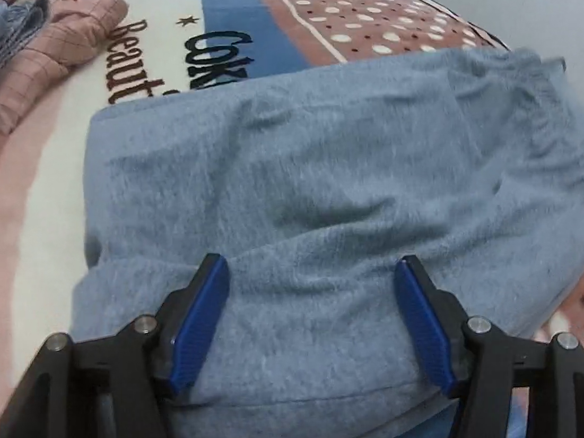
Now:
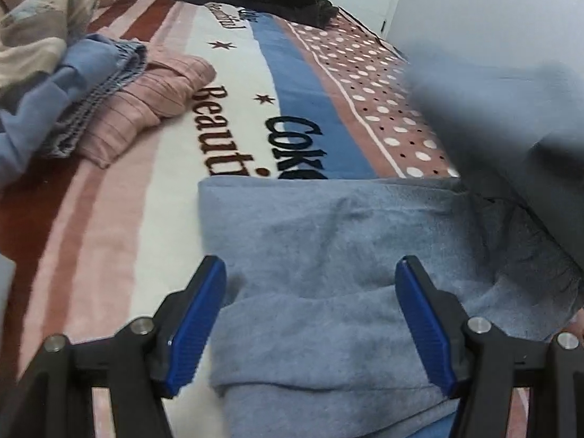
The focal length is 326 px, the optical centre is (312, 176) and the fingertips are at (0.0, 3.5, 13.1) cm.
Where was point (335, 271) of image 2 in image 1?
[237, 210]
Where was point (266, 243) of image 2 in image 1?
[130, 188]
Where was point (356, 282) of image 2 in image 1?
[269, 221]
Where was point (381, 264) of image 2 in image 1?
[302, 191]
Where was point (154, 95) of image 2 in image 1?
[55, 43]
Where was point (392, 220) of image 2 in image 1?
[322, 119]
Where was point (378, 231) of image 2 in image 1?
[298, 140]
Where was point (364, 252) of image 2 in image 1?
[276, 175]
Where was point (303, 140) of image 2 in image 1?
[228, 52]
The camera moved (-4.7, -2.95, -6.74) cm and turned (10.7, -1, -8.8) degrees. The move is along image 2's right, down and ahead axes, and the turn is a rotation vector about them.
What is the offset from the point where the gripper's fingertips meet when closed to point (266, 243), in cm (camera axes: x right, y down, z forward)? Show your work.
Same point in image 1: (130, 188)
Lens distortion: too large to triangulate
Depth by eye: about 18.9 cm
Right of the camera = (x - centre x) * depth / focal length = (266 - 312) * 18.9 / 326 = -2.7 cm
Down from the camera = (y - centre y) * depth / focal length = (243 - 176) * 18.9 / 326 = 3.9 cm
Offset = (right, down, depth) - fingertips = (-2.7, 3.9, 18.9) - (0.0, 3.5, 13.1) = (-2.7, 0.4, 5.8) cm
If I closed now, would that point be between the fingertips? no
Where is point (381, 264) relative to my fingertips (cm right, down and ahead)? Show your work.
Same point in image 1: (302, 191)
Lens distortion: small
Without the rotation = (302, 191) rotated by (-10.7, 1, 8.8) degrees = (301, 252)
Shift in x = 301 - 381 = -80 px
Pixels from centre = 301 - 312 = -11 px
Depth = (focal length * move right - pixels from centre * move ahead) / shift = (326 * (-4.7) - (-11) * (-6.74)) / (-80) = (-1532.2 - 74.14) / (-80) = -1606.34 / (-80) = 20.1 cm
Right of the camera: about 4.4 cm
Down from the camera: about 5.6 cm
Offset = (right, down, depth) - fingertips = (4.4, 5.6, 20.1) - (0.0, 3.5, 13.1) = (4.4, 2.1, 7.0) cm
If I closed now, would that point be between the fingertips? no
